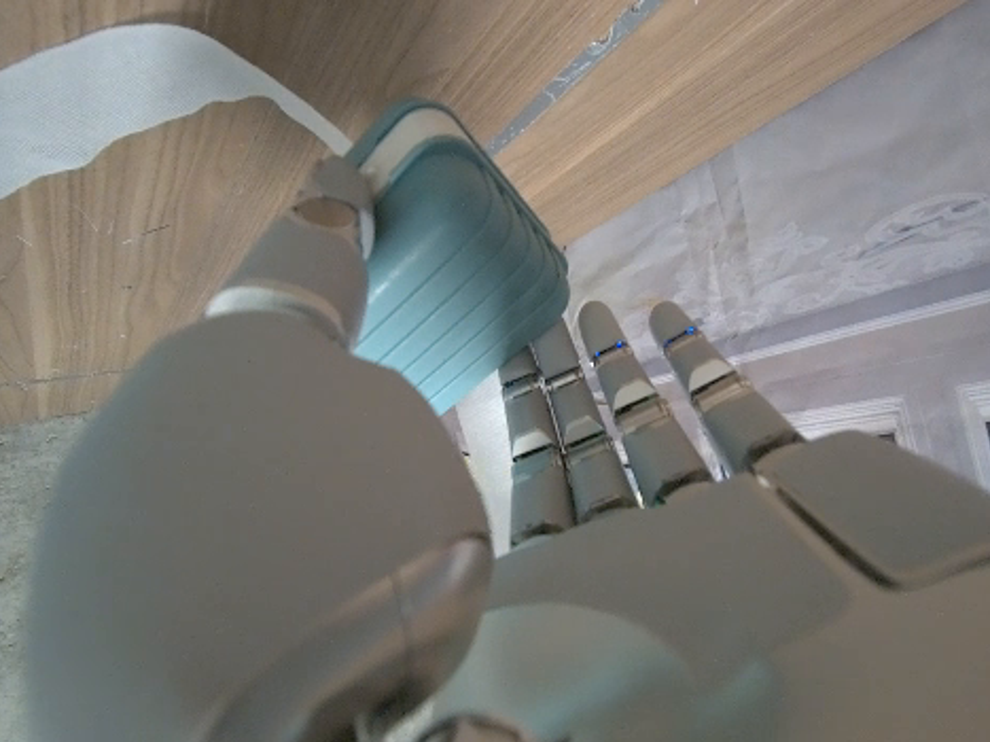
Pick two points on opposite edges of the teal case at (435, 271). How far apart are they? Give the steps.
Actual size: about 5.7 cm
Endpoints: (376, 197), (505, 357)
Size in pixels = sqrt((505 - 376)^2 + (357 - 197)^2) = 206 px
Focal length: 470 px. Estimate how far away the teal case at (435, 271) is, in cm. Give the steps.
Depth = focal length * actual size / size in pixels = 470 * 5.7 / 206 = 13.0 cm
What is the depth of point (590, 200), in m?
0.52
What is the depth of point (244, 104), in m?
0.25
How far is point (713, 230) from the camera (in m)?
0.52
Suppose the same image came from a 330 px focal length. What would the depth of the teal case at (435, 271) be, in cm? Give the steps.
Depth = focal length * actual size / size in pixels = 330 * 5.7 / 206 = 9.1 cm
